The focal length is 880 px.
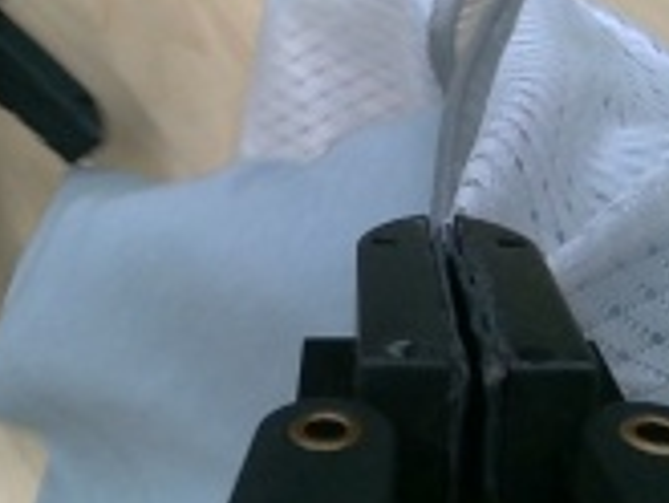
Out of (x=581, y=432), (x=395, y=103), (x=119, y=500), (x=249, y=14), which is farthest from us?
(x=249, y=14)

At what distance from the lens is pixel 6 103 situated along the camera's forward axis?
23.0 centimetres

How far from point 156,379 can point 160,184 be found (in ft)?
0.216

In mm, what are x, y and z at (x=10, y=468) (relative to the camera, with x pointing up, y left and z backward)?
(-51, 77, -212)

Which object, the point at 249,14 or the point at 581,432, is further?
the point at 249,14

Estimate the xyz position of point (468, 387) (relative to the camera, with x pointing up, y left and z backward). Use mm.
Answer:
(-12, -12, -81)

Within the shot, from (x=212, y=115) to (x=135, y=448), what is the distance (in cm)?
10.6

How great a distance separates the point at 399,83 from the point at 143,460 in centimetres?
12.2

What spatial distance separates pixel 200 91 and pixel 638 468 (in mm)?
226

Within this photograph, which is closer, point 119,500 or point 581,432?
point 581,432

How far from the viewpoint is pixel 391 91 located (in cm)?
24.8

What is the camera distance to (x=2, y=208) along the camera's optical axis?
0.834ft

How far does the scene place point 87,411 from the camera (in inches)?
8.28

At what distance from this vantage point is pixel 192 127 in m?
0.264

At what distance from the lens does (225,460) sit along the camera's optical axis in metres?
0.199

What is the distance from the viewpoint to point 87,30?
0.292 m

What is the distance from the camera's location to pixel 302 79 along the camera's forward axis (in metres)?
0.252

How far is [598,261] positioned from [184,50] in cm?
15.7

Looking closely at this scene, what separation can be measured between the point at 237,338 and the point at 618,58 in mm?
131

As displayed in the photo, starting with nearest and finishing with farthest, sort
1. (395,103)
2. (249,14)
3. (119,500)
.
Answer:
(119,500)
(395,103)
(249,14)

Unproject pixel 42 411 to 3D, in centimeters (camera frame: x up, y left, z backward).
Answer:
(-3.8, 7.0, -21.5)

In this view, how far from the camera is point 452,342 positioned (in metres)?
0.081
